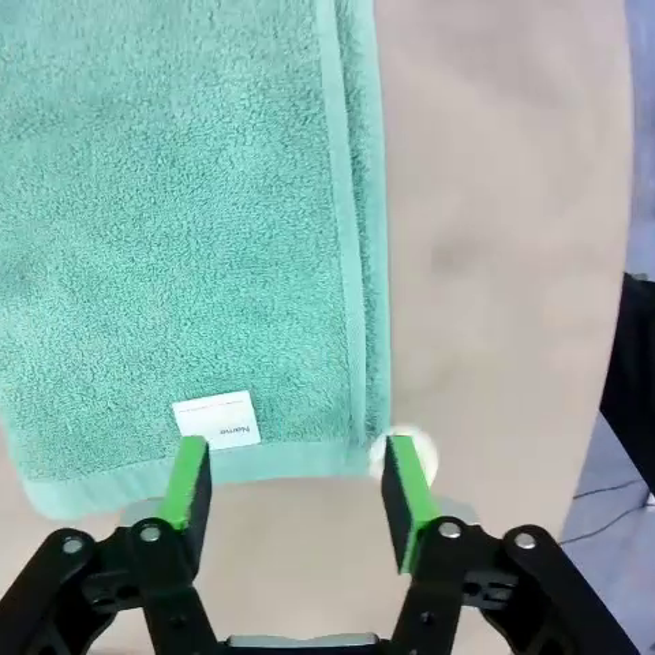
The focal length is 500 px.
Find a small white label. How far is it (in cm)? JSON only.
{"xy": [213, 419], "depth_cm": 22.0}
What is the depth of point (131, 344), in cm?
20.7
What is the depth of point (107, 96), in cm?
17.5
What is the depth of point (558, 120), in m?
0.18
